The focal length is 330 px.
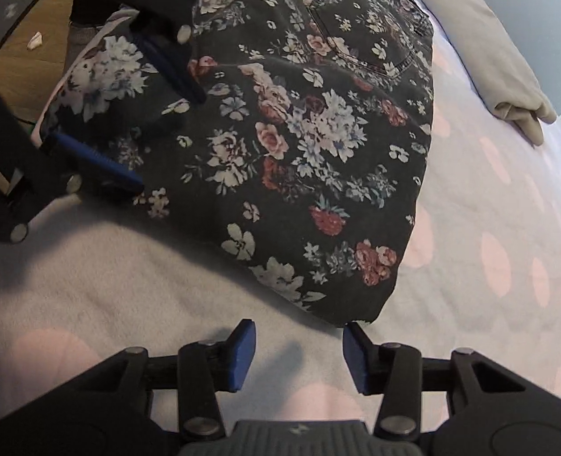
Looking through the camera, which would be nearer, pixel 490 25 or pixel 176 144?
pixel 176 144

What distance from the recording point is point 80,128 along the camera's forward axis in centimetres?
15.5

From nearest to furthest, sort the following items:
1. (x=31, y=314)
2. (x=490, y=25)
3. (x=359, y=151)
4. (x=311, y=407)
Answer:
(x=31, y=314) → (x=311, y=407) → (x=359, y=151) → (x=490, y=25)

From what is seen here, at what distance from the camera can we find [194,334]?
0.556 feet

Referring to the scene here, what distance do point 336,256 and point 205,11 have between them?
0.696ft

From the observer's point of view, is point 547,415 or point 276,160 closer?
point 547,415

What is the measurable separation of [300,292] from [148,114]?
128 mm

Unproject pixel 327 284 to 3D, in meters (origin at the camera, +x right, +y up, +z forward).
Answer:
(0.026, -0.031, 0.178)

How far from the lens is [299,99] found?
213 millimetres

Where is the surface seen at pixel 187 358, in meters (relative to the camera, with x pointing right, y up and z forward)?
(-0.026, -0.035, 0.084)

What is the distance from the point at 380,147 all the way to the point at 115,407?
0.229 meters

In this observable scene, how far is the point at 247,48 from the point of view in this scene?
0.709ft

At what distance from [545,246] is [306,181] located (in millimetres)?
487

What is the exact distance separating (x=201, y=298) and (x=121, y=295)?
44 millimetres

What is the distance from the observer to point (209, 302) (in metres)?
0.179

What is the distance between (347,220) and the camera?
0.643ft

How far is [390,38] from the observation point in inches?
11.41

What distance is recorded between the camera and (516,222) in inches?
15.23

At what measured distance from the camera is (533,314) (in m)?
0.340

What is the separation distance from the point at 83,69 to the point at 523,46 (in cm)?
254.9

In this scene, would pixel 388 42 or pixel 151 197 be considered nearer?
pixel 151 197

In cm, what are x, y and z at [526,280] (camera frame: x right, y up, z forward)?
(32.8, -6.6, 35.3)

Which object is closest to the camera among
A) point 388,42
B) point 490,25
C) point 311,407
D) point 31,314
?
point 31,314
